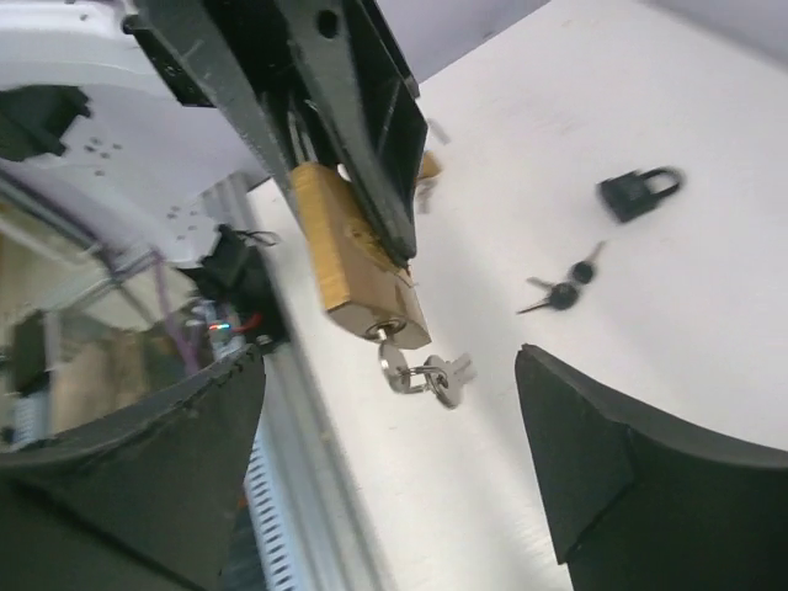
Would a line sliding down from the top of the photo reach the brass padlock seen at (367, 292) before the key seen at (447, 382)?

yes

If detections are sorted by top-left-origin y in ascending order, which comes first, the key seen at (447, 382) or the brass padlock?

the brass padlock

